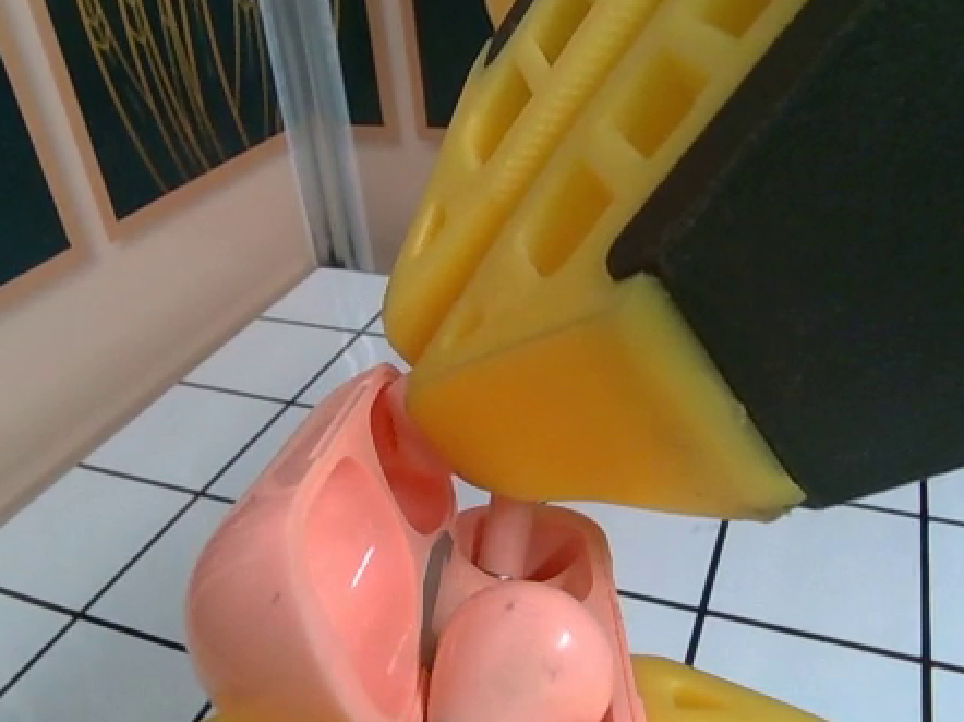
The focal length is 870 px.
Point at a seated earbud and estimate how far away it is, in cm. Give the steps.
Pixel: (522, 677)
Opposite edges: (430, 678), (605, 714)
Apparent span = sqrt((605 - 430)**2 + (714 - 678)**2) = 179 px
Physical span ~ 1.4 cm
Depth = focal length * physical span / apparent span = 870 * 1.4 / 179 = 6.8 cm
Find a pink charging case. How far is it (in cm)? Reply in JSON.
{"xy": [304, 605], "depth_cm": 5.8}
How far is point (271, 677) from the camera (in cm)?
5.9
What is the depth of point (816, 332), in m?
0.067
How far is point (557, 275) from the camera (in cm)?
7.3
